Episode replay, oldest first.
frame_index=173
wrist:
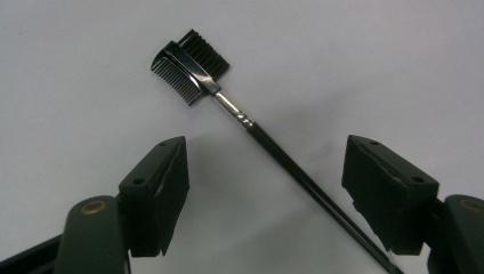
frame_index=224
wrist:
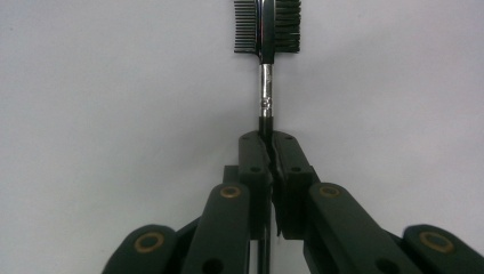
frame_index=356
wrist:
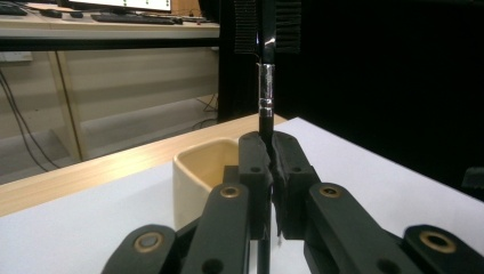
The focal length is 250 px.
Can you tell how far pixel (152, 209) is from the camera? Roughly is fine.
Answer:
Maybe 0.32 metres.
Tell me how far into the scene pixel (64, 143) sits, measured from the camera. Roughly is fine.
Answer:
It's about 1.39 metres away.
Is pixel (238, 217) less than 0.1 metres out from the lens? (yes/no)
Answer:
yes
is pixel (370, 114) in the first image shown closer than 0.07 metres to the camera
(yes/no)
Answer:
no
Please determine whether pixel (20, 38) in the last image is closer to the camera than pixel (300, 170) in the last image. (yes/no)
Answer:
no
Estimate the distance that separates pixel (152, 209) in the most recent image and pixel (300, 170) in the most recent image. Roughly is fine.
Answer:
~0.29 metres
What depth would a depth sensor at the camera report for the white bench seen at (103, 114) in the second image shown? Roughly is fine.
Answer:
Roughly 0.10 metres from the viewpoint.
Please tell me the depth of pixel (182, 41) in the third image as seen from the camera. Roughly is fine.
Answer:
Somewhere near 1.11 metres.
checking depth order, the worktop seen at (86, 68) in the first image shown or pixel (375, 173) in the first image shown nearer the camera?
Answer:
It's pixel (375, 173) in the first image shown.
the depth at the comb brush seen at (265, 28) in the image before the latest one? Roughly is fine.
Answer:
Estimated at 0.08 metres.
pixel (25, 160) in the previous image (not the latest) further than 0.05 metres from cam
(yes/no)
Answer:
yes
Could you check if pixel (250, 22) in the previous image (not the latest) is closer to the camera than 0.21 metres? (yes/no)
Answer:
yes
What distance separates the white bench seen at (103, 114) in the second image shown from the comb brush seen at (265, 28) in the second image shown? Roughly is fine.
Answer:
Looks like 0.07 metres.
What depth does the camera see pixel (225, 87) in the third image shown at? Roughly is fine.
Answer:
Estimated at 1.38 metres.
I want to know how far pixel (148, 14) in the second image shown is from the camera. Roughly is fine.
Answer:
Depth: 0.09 metres.
